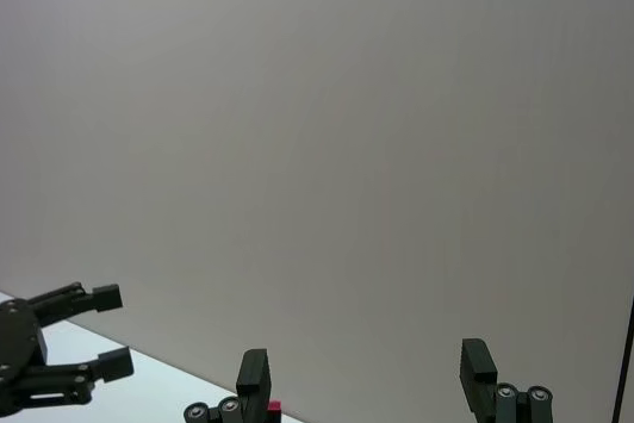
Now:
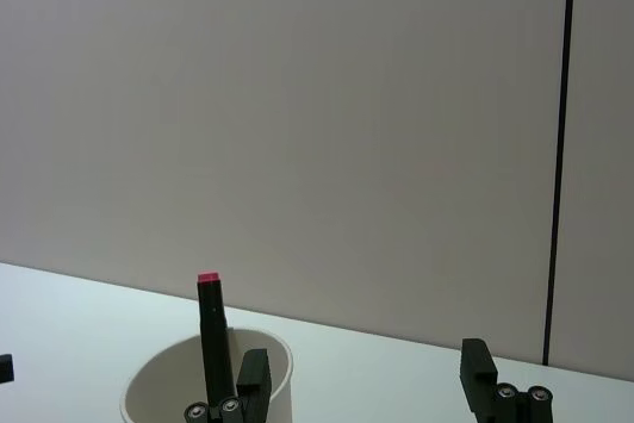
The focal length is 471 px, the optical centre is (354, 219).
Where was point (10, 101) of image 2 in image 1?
[99, 171]
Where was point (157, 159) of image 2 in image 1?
[223, 249]
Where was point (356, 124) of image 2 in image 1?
[427, 258]
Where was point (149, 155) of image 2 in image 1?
[216, 244]
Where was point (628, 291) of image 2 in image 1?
out of view
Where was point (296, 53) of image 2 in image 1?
[379, 183]
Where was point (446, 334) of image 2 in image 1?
out of view
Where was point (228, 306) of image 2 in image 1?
hidden
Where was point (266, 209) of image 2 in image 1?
[320, 318]
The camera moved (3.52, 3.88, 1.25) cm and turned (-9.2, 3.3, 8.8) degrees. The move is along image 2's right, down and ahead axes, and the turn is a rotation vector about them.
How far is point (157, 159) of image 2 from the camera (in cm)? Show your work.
Same point in image 1: (223, 249)
Lens distortion: small
Corrected for the turn = (223, 249) rotated by (9.2, -3.3, -8.8) degrees = (194, 196)
Parallax in x = 194 - 157 = 37 px
Pixels from centre = 194 - 354 = -160 px
Depth = (focal length * move right - pixels from centre * move ahead) / parallax = (471 * 3.52 - (-160) * 1.25) / 37 = (1657.92 - (-200)) / 37 = 1857.92 / 37 = 50.2 cm
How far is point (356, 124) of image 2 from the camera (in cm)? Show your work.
Same point in image 1: (427, 258)
Lens distortion: small
Corrected for the turn = (427, 258) rotated by (9.2, -3.3, -8.8) degrees = (399, 173)
Parallax in y = 173 - 124 = 49 px
Pixels from centre = 173 - 219 = -46 px
Depth = (focal length * move down - pixels from centre * move ahead) / parallax = (471 * 3.88 - (-46) * 1.25) / 49 = (1827.48 - (-57.5)) / 49 = 1884.98 / 49 = 38.5 cm
